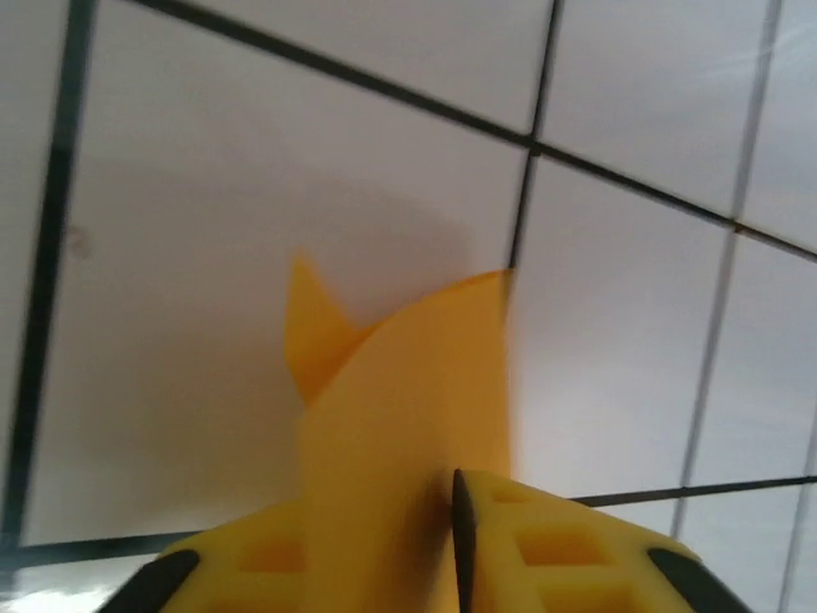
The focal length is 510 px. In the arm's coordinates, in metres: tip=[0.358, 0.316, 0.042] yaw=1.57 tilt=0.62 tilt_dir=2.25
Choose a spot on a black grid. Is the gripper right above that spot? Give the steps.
Black grid: pixel (100, 545)
Where the gripper would land: (413, 493)
Gap right in the picture ≈ -0.053 m
Gap up in the picture ≈ -0.008 m
Picture right, in the arm's axes = (cos(yaw), sin(yaw)) = (cos(1.57), sin(1.57)) = (0.001, 1.000)
Picture up, in the arm's axes = (-sin(yaw), cos(yaw)) = (-1.000, 0.001)
Move = gap right · picture right + gap up · picture up = -0.053 · (0.001, 1.000) + (-0.008) · (-1.000, 0.001) = (0.008, -0.053) m
New position = tip + move = (0.358, 0.316) + (0.008, -0.053) = (0.366, 0.263) m
Distance to move = √(0.008² + (-0.053)²) = 0.054 m
Lined up (within 0.02 m)? 0.054 ≥ 0.02, so no
